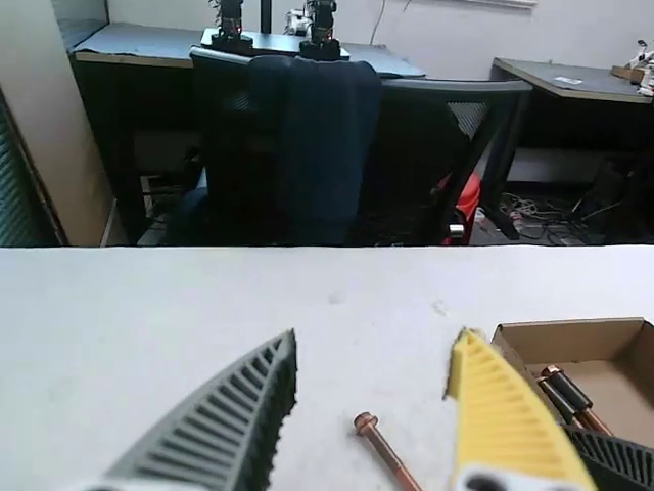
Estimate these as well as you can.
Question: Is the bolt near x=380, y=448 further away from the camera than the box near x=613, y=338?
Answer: No.

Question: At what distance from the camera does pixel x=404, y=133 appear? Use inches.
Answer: 30.1 in.

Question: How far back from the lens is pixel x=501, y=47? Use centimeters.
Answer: 245.2 cm.

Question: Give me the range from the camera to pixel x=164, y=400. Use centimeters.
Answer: 38.0 cm.

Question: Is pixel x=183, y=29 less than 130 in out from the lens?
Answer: Yes.

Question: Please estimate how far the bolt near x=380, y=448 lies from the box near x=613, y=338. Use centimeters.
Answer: 30.7 cm.

